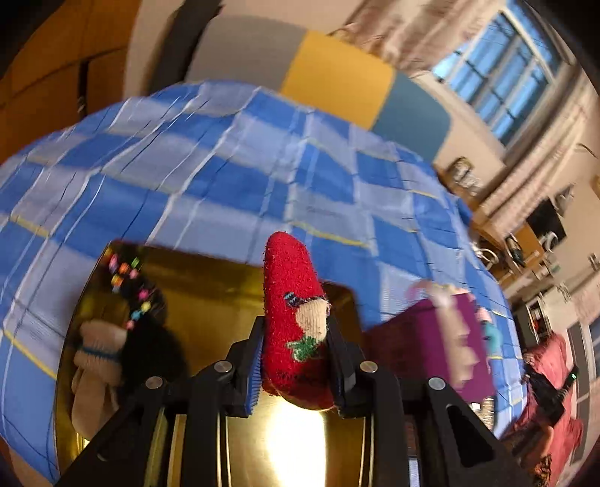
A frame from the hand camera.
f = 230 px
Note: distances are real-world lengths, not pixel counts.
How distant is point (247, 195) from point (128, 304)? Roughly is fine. about 24cm
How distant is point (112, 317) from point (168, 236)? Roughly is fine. about 13cm
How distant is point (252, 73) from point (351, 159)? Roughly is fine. about 49cm
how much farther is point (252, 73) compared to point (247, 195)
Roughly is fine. about 26cm
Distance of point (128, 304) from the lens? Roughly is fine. about 17cm
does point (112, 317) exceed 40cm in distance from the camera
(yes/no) no
